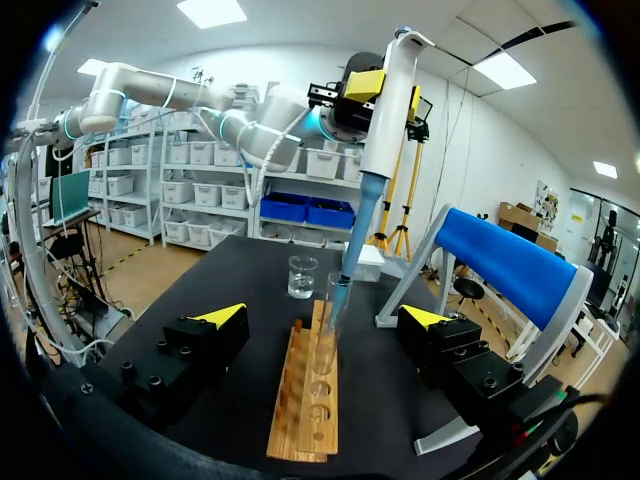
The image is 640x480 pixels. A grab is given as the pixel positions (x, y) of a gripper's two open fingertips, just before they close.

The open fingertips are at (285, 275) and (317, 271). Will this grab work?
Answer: Yes

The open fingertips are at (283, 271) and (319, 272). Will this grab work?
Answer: Yes

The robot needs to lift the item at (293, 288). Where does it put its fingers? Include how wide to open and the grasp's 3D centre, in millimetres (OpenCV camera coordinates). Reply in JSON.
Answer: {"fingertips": [[283, 270], [320, 275]], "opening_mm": 85, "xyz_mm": [-51, 89, 474]}

